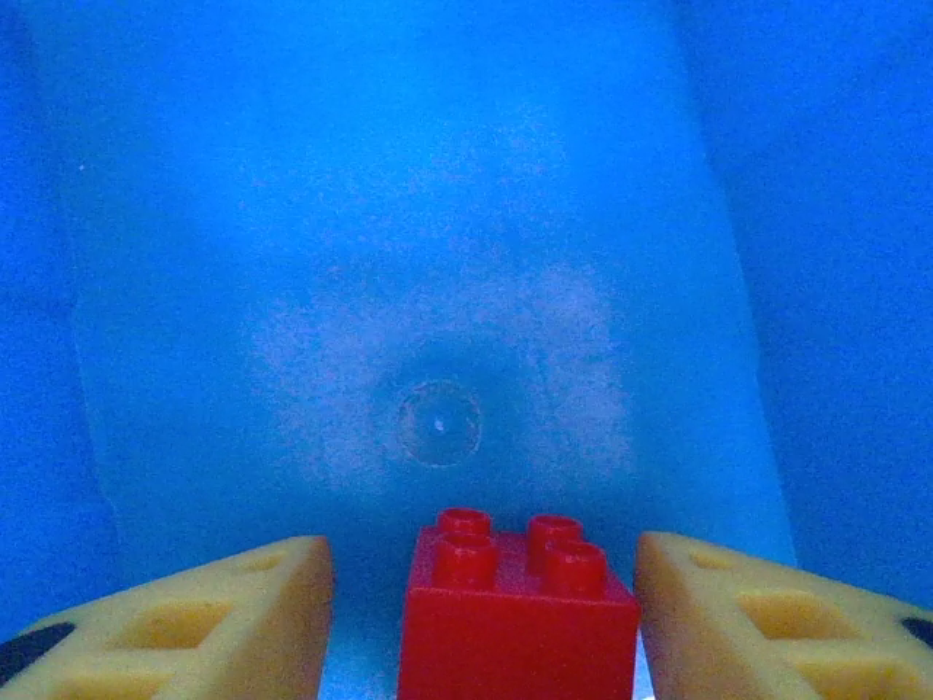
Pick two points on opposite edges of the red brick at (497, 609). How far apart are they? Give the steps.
True span ~ 3.0 cm
Edge pixels: (406, 602), (637, 620)
Span in the image = sqrt((637 - 406)**2 + (620 - 602)**2) = 232 px
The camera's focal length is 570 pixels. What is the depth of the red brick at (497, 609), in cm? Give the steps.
Depth = focal length * true span / span in the image = 570 * 3.0 / 232 = 7.4 cm
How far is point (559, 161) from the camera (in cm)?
10.9
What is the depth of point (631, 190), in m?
0.109
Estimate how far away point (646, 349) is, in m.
0.108
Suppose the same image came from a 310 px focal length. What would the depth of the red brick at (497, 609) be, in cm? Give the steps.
Depth = focal length * true span / span in the image = 310 * 3.0 / 232 = 4.0 cm
